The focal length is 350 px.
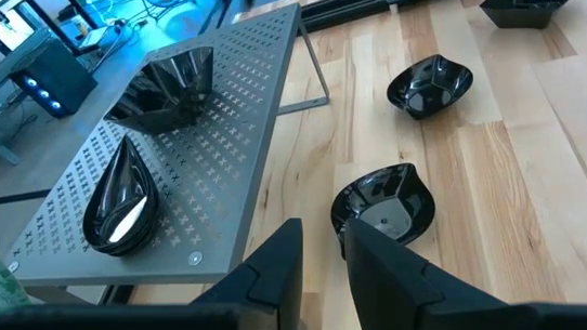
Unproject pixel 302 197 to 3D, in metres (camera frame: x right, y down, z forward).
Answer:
(0.010, 0.036, 0.387)

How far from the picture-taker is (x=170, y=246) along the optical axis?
21.9cm

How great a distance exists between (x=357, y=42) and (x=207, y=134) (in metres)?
0.35

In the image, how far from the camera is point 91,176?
312 millimetres

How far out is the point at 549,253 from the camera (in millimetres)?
261

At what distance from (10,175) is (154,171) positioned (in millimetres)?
3053

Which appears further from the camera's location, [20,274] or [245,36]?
[245,36]

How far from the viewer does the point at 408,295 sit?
62 mm

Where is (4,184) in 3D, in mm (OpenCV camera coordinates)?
(-2105, 142, 2526)

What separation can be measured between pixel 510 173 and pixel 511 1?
25.9cm

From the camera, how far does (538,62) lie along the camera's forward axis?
38.8 cm

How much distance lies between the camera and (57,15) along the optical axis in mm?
3547

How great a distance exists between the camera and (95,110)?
109.74 inches

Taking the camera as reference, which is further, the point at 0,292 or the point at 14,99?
the point at 14,99

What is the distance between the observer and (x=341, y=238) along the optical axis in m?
0.31

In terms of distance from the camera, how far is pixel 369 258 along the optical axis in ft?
0.27

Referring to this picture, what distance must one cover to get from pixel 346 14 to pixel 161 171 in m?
0.46

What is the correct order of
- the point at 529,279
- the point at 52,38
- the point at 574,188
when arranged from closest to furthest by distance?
the point at 529,279
the point at 574,188
the point at 52,38

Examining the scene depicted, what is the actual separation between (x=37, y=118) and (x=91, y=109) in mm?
761

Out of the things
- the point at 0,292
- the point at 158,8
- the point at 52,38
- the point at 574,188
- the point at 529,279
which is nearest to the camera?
the point at 0,292

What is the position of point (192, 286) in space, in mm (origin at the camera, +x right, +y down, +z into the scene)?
(-106, 127, 363)

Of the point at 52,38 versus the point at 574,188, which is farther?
the point at 52,38

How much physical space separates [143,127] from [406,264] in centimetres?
28.1
